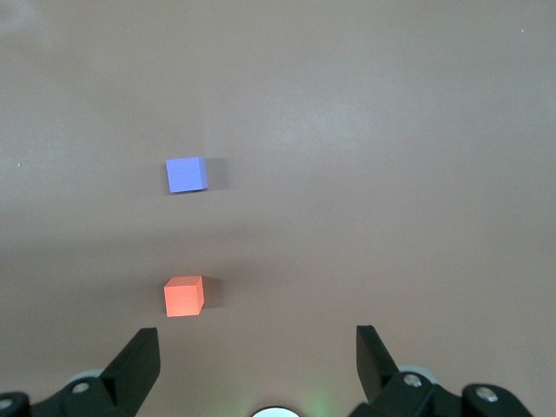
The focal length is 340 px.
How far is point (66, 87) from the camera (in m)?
0.65
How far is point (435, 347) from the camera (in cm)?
73.3
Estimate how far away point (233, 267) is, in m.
0.70
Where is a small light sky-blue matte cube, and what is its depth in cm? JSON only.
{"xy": [186, 171], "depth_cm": 61.6}
